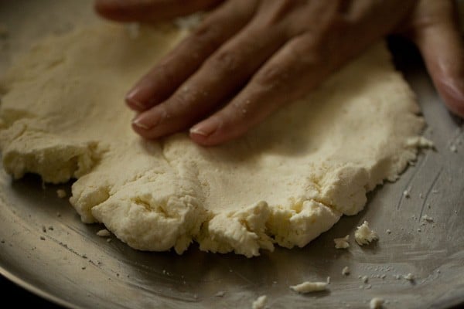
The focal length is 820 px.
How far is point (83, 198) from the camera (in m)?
0.415
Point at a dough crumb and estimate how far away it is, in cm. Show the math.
Position in the image: (309, 286)
Opposite edges: (291, 288), (326, 286)
Size in pixels = √((326 - 291)² + (288 - 286)²) = 35 px
Physical size ≈ 1.7 cm
Depth = focal length × physical size / size in pixels = 820 × 1.7 / 35 = 39.8 cm
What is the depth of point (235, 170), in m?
0.433
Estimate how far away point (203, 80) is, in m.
0.460
